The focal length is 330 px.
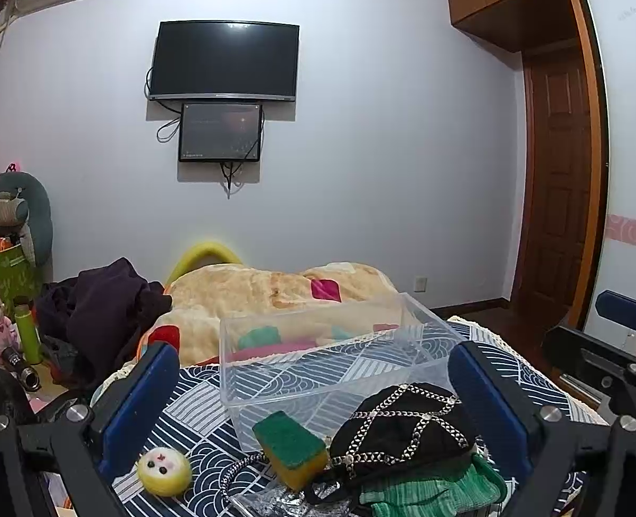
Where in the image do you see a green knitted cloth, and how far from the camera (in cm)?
(431, 495), 18.0 cm

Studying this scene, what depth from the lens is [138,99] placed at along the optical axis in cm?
130.2

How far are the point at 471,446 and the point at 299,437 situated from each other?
0.438 feet

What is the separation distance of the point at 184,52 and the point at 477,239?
7.110 ft

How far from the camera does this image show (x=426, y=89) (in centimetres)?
173.4

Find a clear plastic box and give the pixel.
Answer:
[315, 360]

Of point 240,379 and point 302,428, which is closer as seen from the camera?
point 302,428

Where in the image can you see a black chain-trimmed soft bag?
(402, 431)

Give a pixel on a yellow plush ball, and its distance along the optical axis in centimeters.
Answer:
(164, 471), 20.9 centimeters

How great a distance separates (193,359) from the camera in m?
0.64

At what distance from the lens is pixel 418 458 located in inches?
7.58

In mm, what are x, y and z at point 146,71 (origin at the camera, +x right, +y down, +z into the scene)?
(-870, -944, 1274)

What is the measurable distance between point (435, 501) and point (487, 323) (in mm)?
2207

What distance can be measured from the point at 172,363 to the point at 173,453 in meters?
0.19

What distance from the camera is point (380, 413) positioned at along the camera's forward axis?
0.24 meters

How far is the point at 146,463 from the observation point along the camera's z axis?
20.9cm

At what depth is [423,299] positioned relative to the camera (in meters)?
2.08

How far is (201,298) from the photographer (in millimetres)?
819

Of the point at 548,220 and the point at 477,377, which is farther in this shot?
the point at 548,220

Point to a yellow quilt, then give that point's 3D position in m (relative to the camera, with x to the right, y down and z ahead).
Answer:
(272, 291), at (-0.123, 0.090, 0.875)

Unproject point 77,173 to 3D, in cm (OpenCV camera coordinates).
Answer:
(-122.9, -42.7, 128.4)

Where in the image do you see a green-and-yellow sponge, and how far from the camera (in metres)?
(291, 447), 0.217 metres

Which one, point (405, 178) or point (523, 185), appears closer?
point (405, 178)
